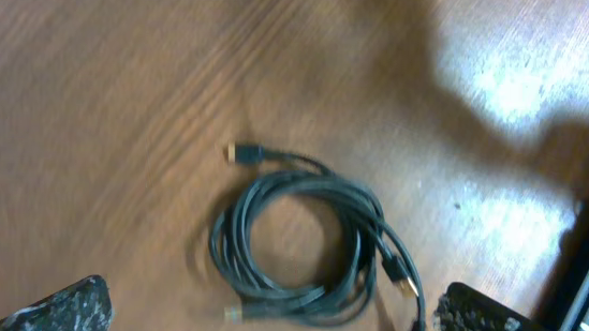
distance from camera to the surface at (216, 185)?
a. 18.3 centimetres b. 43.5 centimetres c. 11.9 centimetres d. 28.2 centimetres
d
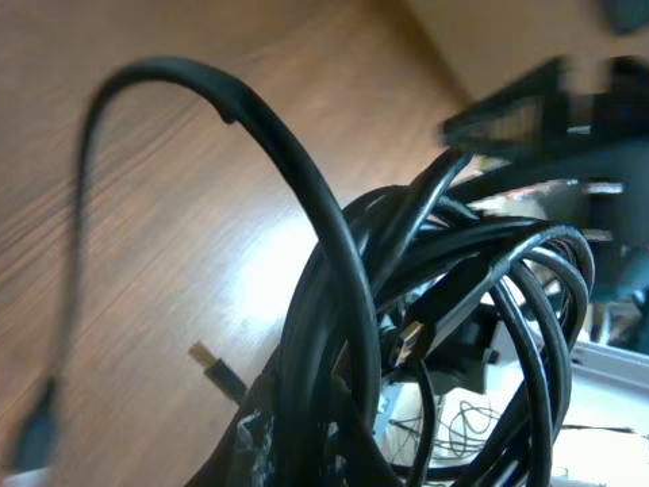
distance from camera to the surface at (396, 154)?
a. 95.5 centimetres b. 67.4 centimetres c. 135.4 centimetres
b
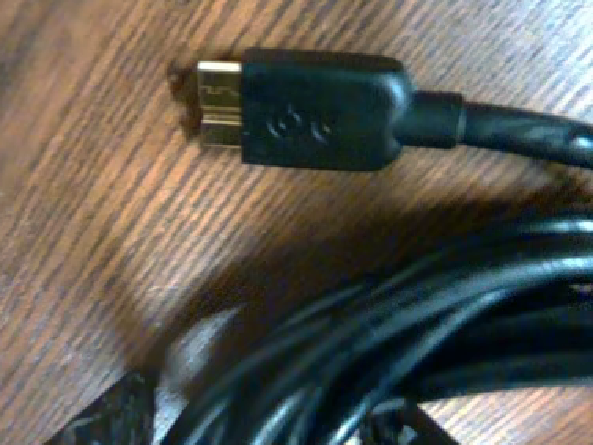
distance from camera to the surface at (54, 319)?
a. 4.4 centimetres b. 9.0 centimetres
b
